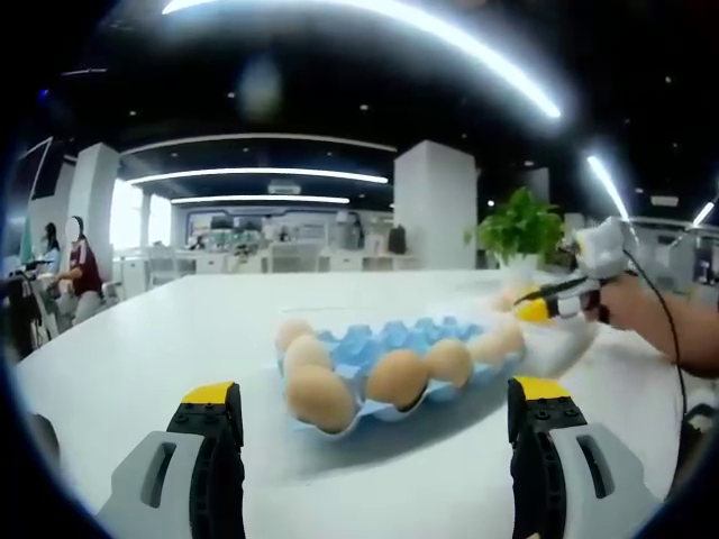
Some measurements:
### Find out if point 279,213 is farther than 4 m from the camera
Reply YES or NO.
YES

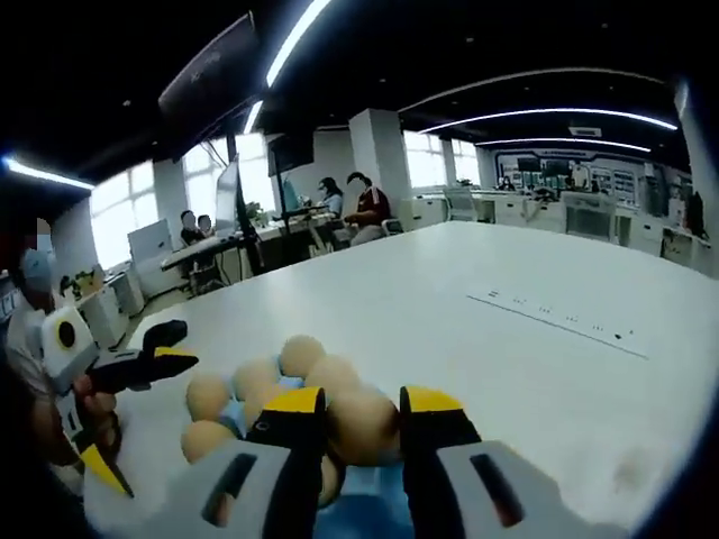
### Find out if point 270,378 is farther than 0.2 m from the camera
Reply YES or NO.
NO

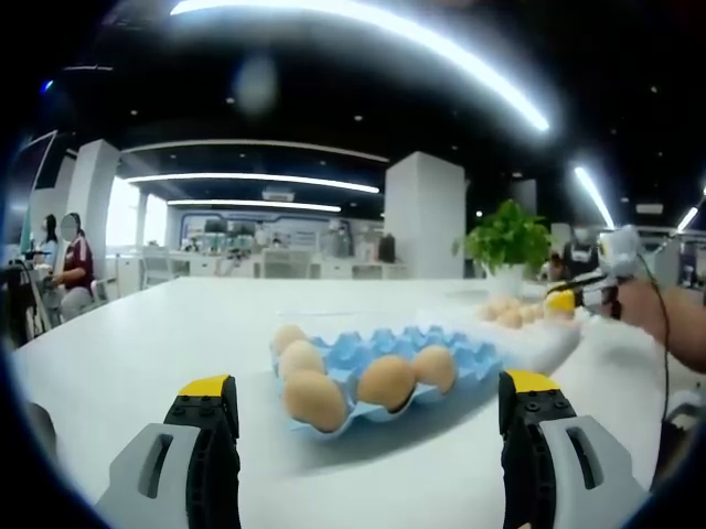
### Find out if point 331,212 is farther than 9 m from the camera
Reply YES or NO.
NO

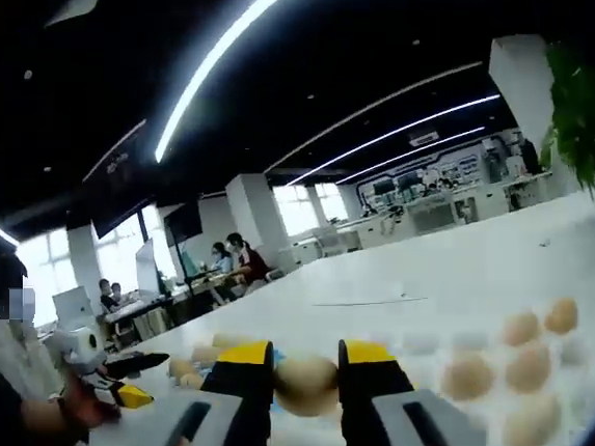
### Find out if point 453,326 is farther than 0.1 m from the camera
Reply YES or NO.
YES

